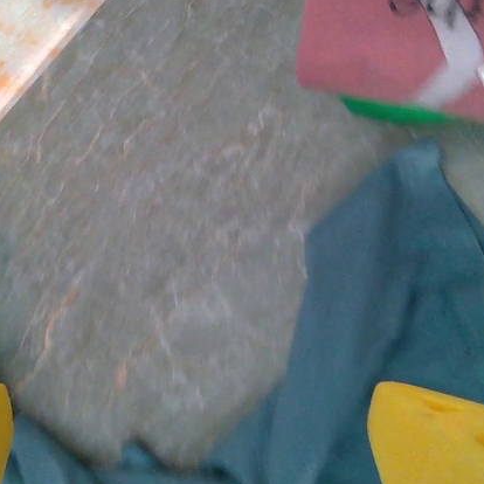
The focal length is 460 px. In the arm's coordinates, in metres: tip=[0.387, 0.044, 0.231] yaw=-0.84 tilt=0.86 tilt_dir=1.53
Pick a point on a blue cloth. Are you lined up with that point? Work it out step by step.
Blue cloth: at (400, 260)
Where the gripper would land if it went straight down: (425, 327)
Offset right in the picture ≈ -0.011 m
Offset up in the picture ≈ 0.038 m
Picture right, in the arm's axes = (cos(yaw), sin(yaw)) = (cos(-0.84), sin(-0.84)) = (0.667, -0.745)
Picture up, in the arm's axes = (-sin(yaw), cos(yaw)) = (0.745, 0.667)
Move = offset right × picture right + offset up × picture up = -0.011 × (0.667, -0.745) + 0.038 × (0.745, 0.667) = (0.021, 0.034) m
Target = tip + move = (0.387, 0.044) + (0.021, 0.034) = (0.408, 0.078) m
Distance to move = √(0.021² + 0.034²) = 0.040 m
Lined up (within 0.02 m)? 0.040 ≥ 0.02, so no
